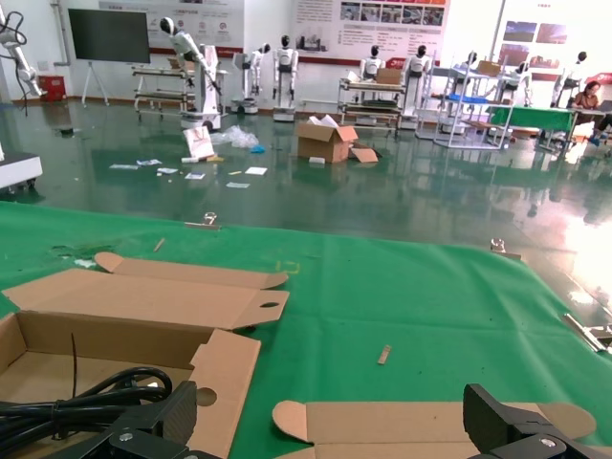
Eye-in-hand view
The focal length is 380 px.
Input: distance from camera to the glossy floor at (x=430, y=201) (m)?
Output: 3.431 meters.
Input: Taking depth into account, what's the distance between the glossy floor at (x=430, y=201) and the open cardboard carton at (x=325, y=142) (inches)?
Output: 53.9 inches.
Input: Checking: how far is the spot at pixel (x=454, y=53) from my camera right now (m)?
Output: 5.609 meters.
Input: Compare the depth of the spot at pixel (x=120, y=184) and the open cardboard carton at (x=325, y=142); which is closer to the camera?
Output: The spot at pixel (x=120, y=184).
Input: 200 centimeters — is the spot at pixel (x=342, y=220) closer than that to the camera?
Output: No.
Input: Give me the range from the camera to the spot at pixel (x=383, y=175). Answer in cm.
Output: 399.0 centimeters.
